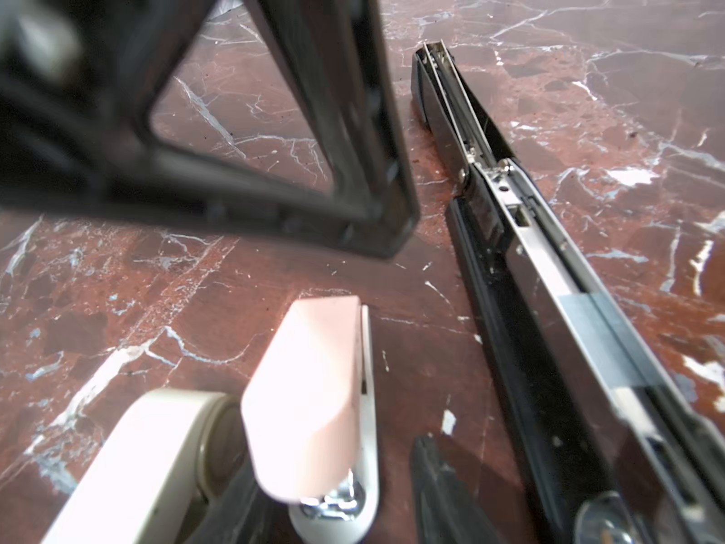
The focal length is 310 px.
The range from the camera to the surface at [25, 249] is 0.18 m.
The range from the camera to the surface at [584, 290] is 0.10 m.
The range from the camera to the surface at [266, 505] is 0.08 m.
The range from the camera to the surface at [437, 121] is 0.19 m.
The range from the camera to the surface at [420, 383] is 0.11 m.
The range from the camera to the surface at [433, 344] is 0.12 m.
